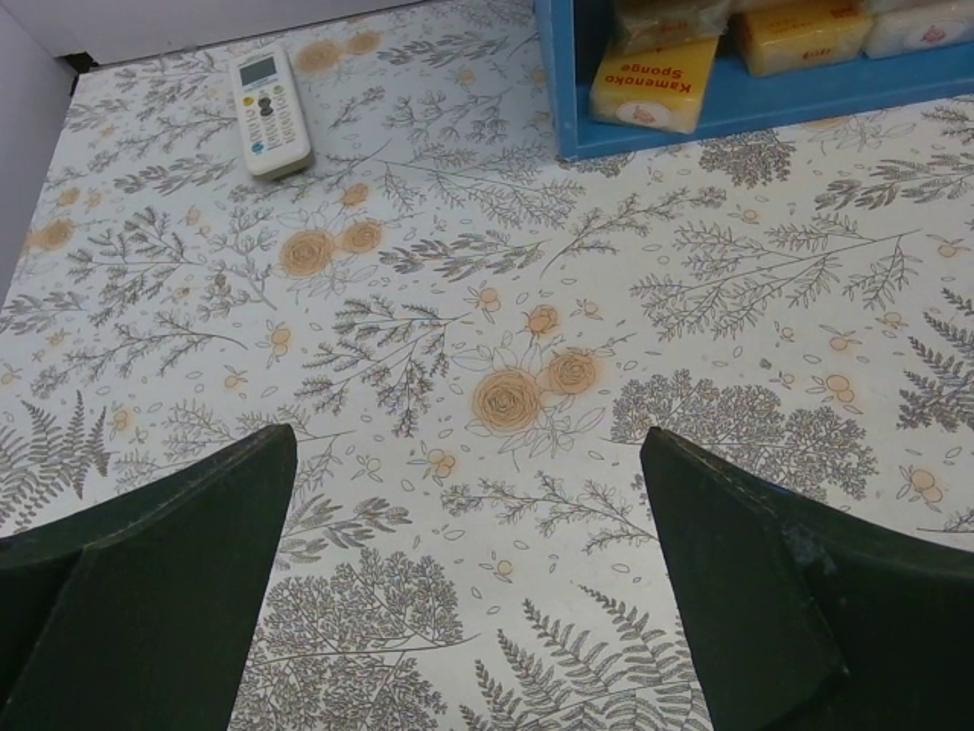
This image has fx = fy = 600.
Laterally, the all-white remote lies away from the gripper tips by 163 mm to the left.
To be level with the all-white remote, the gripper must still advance 376 mm.
